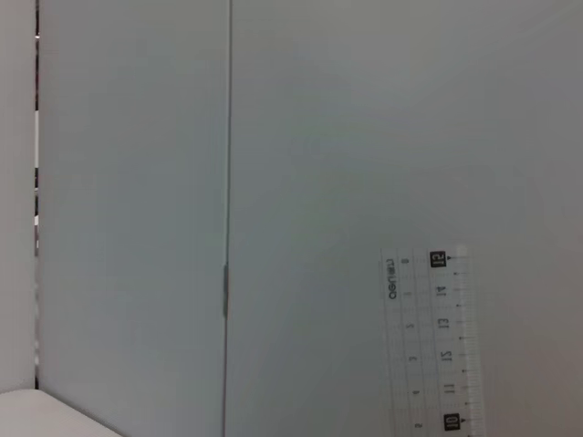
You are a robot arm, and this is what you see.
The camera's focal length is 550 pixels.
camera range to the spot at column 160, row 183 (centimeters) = 57.3
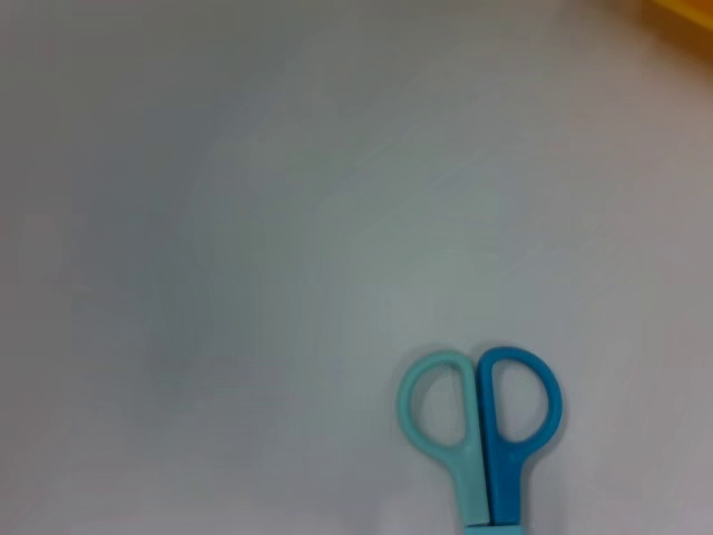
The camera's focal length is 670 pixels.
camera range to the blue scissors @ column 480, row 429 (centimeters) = 21.8
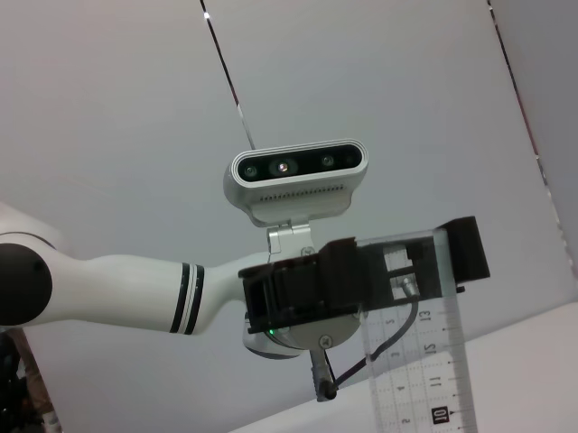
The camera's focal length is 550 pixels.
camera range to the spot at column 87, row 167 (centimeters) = 78.3
